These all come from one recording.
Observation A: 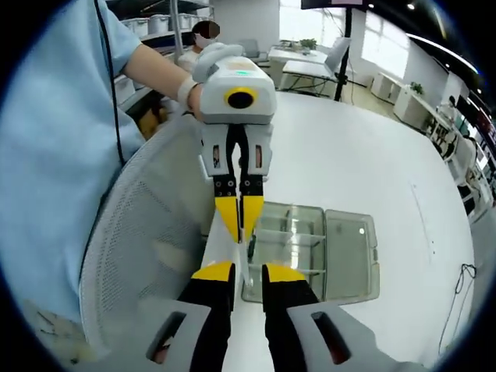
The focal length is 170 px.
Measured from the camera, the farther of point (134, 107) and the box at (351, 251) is point (134, 107).
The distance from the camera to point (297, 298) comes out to 6.3 centimeters.
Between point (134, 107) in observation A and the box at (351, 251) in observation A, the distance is 162.0 centimeters.
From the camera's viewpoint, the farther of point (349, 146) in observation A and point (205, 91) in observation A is point (349, 146) in observation A.
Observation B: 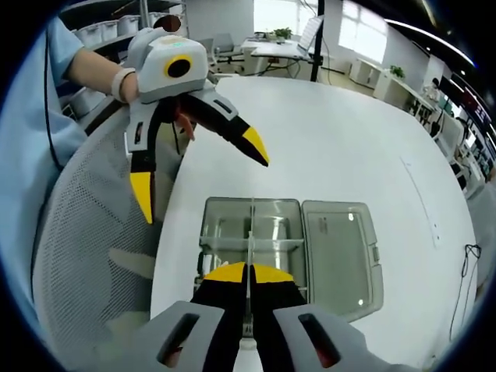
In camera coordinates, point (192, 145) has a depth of 32.9 centimeters.
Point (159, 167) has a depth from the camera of 26.5 centimeters.
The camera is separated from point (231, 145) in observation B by 32.5 centimeters.
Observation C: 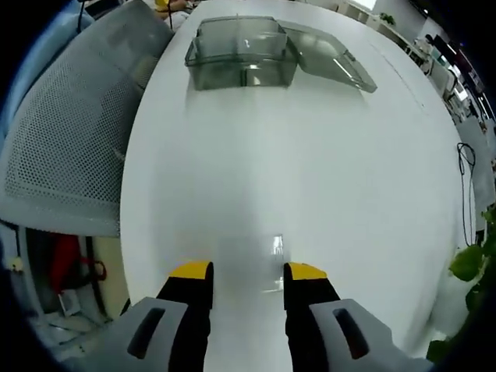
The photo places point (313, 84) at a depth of 17.0 centimeters.
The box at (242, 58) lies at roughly 11.8 centimeters from the camera.
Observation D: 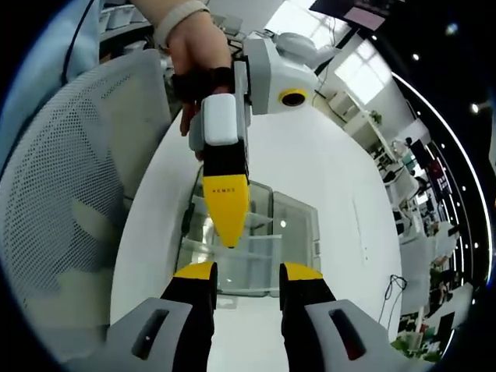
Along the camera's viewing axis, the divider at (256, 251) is 23.1 centimeters out.
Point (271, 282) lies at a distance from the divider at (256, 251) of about 5.7 centimeters.
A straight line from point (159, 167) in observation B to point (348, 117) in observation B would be 52.1 centimeters long.
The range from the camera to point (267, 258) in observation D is 20.5 centimeters.
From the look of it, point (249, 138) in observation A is 17.2 centimeters from the camera.
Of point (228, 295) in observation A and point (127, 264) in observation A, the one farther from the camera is point (127, 264) in observation A.
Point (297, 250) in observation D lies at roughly 25.0 centimeters from the camera.
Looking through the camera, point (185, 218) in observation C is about 12.8 centimeters away.
